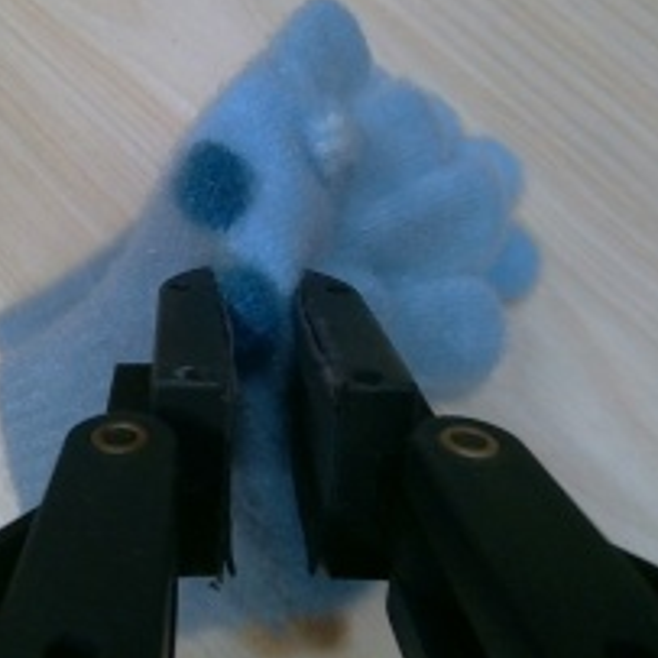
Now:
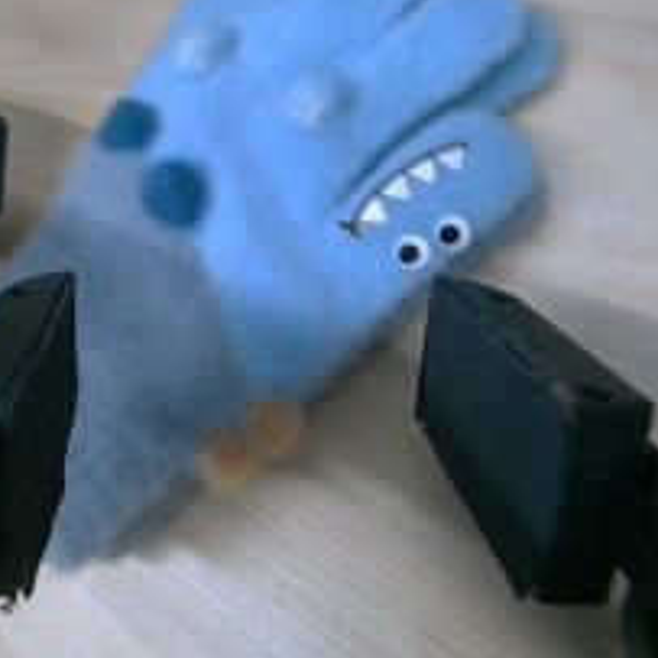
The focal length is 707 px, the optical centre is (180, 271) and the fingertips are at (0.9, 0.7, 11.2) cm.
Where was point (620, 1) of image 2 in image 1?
[579, 261]
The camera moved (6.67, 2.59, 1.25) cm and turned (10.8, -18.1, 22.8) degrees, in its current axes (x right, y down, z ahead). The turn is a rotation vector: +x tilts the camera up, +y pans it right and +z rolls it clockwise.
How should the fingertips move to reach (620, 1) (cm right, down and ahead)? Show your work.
Match in image 1: (579, 261)
Lens distortion: small
With the camera's turn undone = (579, 261) rotated by (-10.8, 18.1, -22.8) degrees = (920, 159)
Parallax in x = 920 − 620 = 300 px
Pixels from centre = 920 − 180 = 740 px
Depth = (focal length × move right − pixels from centre × move ahead) / parallax = (707 × 6.67 − 740 × 1.25) / 300 = (4715.69 − 925) / 300 = 3790.69 / 300 = 12.6 cm
Right of the camera = (x − centre x) × depth / focal length = (620 − 180) × 12.6 / 707 = 7.8 cm
Down from the camera = (y − centre y) × depth / focal length = (1 − 271) × 12.6 / 707 = -4.8 cm
Offset = (right, down, depth) − fingertips = (7.8, -4.8, 12.6) − (0.9, 0.7, 11.2) = (6.9, -5.5, 1.4) cm
If I closed now, would that point be between the fingertips? no
